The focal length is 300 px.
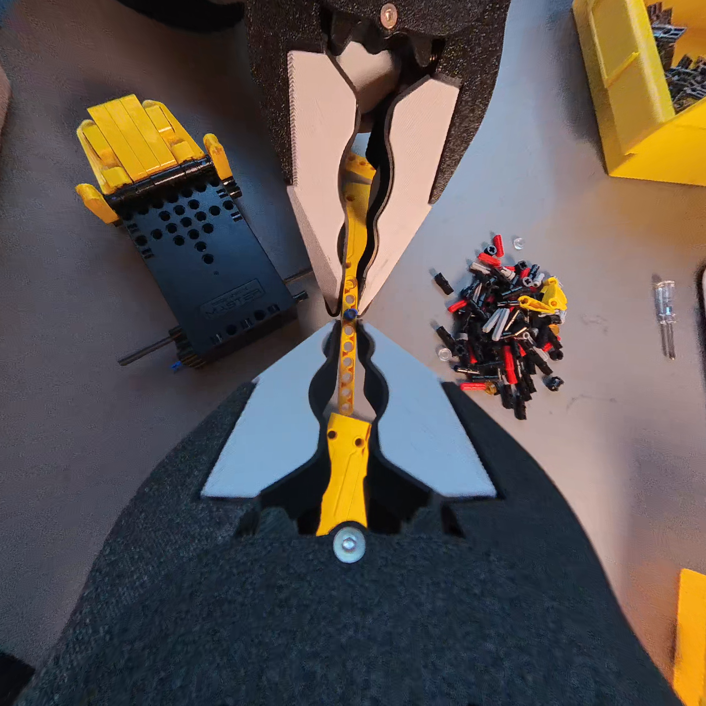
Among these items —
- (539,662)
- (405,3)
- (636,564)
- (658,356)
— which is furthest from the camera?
(658,356)

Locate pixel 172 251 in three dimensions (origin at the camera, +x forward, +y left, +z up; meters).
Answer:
(0.156, 0.095, 0.053)

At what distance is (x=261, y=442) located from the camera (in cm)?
7.5

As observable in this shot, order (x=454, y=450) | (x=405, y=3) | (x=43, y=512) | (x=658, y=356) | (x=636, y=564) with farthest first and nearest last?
1. (x=658, y=356)
2. (x=636, y=564)
3. (x=43, y=512)
4. (x=405, y=3)
5. (x=454, y=450)

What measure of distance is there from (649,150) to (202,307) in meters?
0.325

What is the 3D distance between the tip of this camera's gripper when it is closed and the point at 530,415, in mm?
136

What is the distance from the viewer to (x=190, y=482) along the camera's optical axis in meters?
0.065

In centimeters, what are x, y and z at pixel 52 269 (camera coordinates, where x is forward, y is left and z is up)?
(16.7, 17.0, 4.7)

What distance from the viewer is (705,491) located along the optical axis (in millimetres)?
204

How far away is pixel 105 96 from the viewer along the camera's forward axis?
191mm

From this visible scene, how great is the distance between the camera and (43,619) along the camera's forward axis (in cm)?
13.8

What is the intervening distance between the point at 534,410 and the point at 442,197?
0.163m

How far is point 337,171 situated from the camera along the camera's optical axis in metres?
0.122

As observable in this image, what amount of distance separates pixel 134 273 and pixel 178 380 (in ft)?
0.228

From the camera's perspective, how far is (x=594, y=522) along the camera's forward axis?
18.8 centimetres

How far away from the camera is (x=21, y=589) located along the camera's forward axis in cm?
13.9

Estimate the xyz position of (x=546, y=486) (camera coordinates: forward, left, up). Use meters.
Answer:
(0.065, -0.043, -0.029)

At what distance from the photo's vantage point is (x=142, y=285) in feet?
0.568

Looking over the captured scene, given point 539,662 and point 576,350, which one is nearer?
point 539,662

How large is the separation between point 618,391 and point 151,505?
0.273 metres

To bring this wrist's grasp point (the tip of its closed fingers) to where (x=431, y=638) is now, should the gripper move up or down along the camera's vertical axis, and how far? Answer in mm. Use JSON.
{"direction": "down", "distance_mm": 54}

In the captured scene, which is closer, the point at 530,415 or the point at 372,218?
the point at 372,218

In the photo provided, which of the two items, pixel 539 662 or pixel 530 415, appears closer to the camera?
pixel 539 662

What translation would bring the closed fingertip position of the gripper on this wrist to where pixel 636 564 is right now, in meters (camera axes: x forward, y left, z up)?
(0.034, -0.179, -0.148)

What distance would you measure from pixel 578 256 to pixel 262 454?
26.7cm

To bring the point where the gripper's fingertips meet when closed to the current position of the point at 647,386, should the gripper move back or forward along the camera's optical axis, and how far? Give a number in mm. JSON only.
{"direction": "forward", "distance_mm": 61}

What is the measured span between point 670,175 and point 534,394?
0.226m
